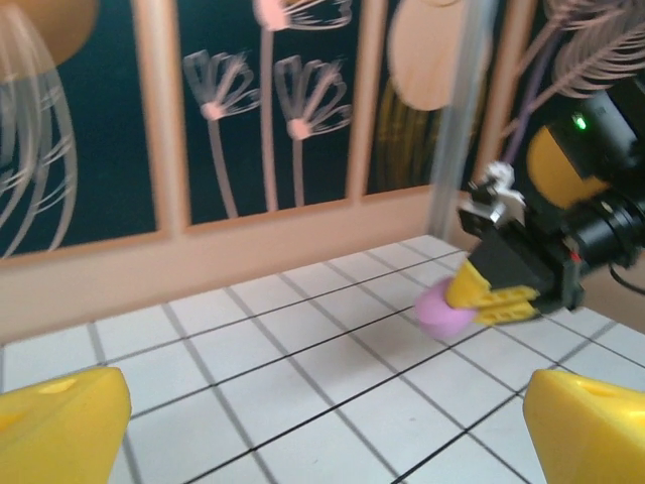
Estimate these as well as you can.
**What's the distance from my viewpoint to the spot at (x=160, y=285)? Roughly is fine.**
Approximately 600 millimetres

**What's the distance from my viewpoint to the spot at (x=623, y=220)? Roughly is fine.**
Approximately 299 millimetres

**What's the distance from my viewpoint to the spot at (x=201, y=197)? Roughly is fine.**
Approximately 591 millimetres

**What's the distance from my viewpoint to the spot at (x=345, y=385)? Roughly is fine.**
Approximately 470 millimetres

**What's the distance from my viewpoint to the spot at (x=94, y=456)? Roughly is fine.**
Approximately 82 millimetres

**What's the distance from my viewpoint to the spot at (x=54, y=77)? Roughly is fine.**
Approximately 440 millimetres

**Tell me the distance between the camera and the spot at (x=83, y=419). Roughly is fine.**
Approximately 78 millimetres

